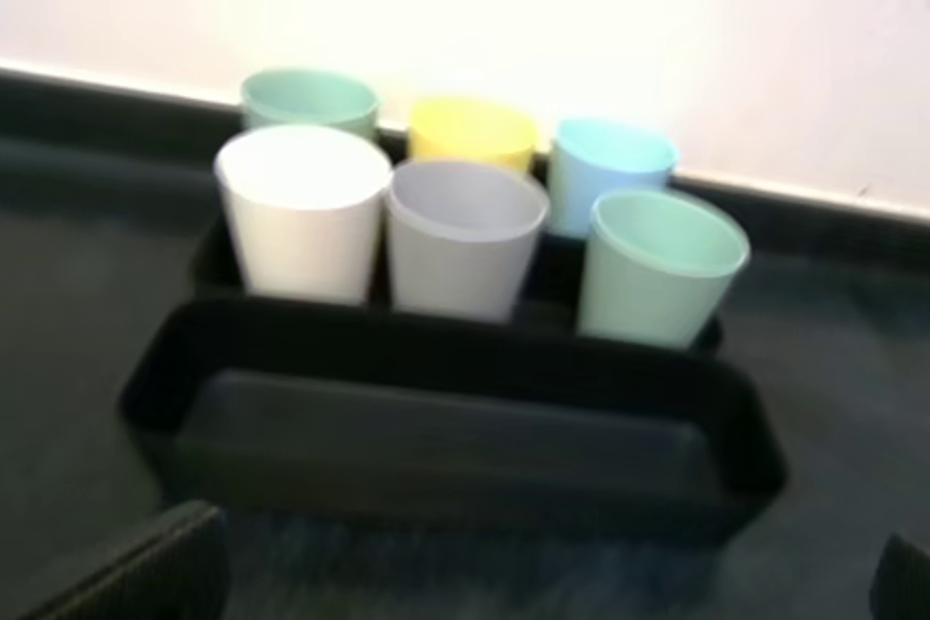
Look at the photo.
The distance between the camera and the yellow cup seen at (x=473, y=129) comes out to 402 millimetres.
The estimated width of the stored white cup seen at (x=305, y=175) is 67 millimetres.
